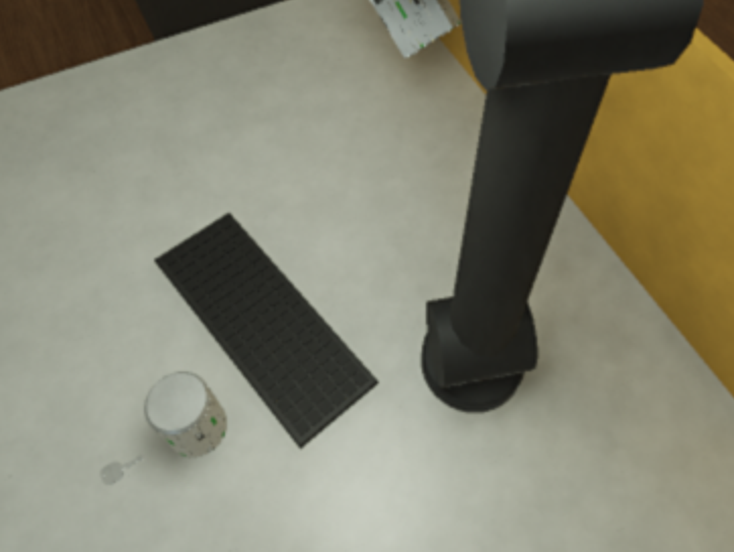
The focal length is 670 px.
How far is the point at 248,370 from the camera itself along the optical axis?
930mm

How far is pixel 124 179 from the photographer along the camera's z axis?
1.102 metres

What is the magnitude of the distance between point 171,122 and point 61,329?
0.387 metres

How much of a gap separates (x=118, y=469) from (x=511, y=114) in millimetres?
688

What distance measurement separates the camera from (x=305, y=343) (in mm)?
941

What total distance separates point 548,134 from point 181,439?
1.876 ft

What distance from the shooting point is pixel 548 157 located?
0.476 meters

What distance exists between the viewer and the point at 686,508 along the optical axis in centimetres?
83.9

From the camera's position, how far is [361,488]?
86.8cm

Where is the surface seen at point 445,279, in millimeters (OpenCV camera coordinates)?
(118, 4, 1000)

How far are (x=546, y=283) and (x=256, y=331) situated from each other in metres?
0.426

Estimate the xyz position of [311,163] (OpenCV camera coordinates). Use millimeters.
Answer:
(-91, -187, 1108)

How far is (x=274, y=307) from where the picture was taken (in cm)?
96.9

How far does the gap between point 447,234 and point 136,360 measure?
47.6 centimetres

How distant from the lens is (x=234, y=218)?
3.431 feet

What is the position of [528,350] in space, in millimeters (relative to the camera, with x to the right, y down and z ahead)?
(195, 89, 809)

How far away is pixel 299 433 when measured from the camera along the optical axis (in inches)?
34.85
